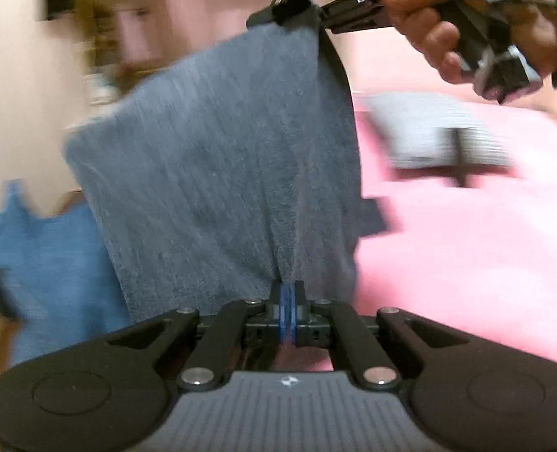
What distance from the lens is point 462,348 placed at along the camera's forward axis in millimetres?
64

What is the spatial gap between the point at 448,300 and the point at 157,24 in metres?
1.445

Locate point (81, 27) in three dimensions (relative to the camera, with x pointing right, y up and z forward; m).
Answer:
(-0.948, 0.924, 0.997)

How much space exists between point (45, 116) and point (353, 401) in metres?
1.826

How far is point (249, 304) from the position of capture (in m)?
0.108

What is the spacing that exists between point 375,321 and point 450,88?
1.325m

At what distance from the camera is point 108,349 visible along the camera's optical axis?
2.61 inches

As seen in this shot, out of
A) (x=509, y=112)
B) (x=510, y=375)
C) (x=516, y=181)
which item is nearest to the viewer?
(x=510, y=375)

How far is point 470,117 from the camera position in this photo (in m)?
0.675

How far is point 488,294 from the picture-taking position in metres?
0.400

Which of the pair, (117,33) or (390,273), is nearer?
(390,273)

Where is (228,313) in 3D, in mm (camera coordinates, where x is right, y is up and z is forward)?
(-17, -29, 99)

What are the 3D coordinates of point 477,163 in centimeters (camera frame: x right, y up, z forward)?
(49.2, 15.4, 63.9)

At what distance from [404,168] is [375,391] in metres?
0.692

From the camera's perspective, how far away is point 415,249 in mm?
491

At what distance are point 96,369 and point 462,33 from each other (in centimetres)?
25.5

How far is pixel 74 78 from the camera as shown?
116.4cm

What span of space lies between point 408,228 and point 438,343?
0.494 metres

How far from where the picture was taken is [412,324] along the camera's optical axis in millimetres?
86

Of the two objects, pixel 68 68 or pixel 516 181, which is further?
pixel 68 68

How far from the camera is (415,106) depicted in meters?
0.675

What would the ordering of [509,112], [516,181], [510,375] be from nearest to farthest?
[510,375] → [516,181] → [509,112]

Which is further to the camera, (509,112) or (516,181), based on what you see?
(509,112)
